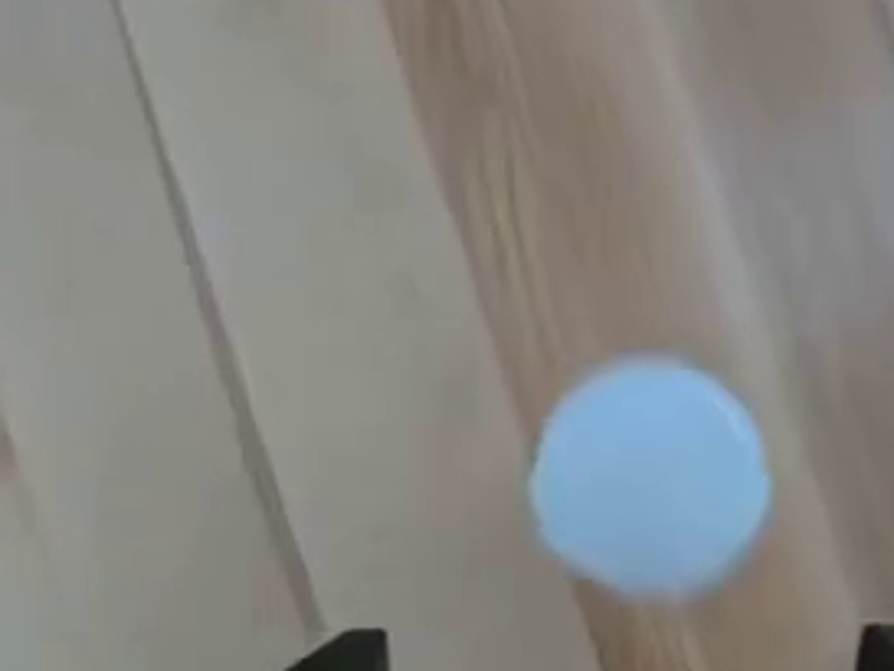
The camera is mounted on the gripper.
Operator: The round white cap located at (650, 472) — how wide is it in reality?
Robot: Approx. 0.026 meters.
